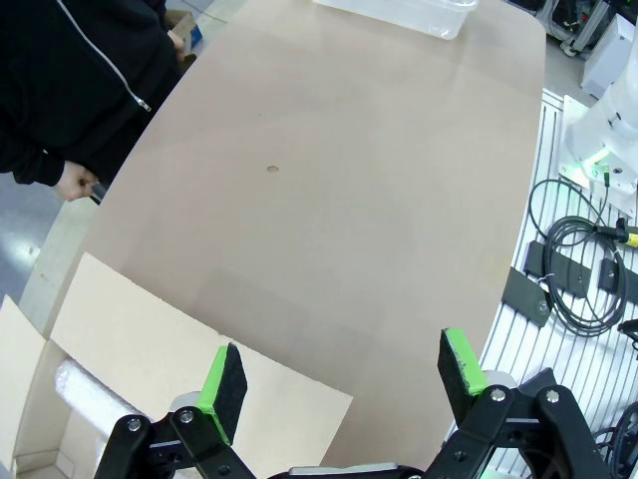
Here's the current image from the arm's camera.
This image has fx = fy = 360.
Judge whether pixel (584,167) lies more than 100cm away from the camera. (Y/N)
N
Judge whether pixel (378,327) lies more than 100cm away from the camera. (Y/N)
N
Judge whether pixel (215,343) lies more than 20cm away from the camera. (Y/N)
Y
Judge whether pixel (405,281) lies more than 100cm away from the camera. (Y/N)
N
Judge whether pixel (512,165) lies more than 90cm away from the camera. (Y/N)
N
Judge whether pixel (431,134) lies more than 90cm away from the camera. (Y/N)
N
